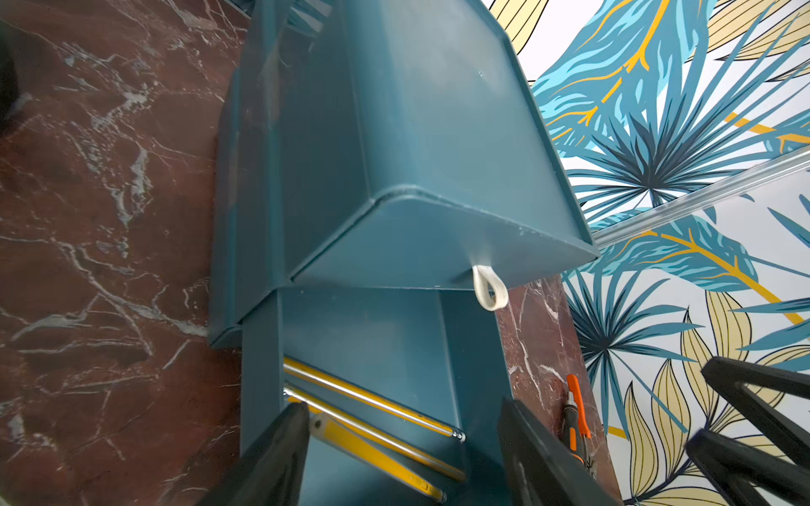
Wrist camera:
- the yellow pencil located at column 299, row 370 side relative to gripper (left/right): left
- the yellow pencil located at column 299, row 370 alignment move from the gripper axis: left: 6.4 centimeters, then down: 5.1 centimeters
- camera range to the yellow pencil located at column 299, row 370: 17.4 centimeters
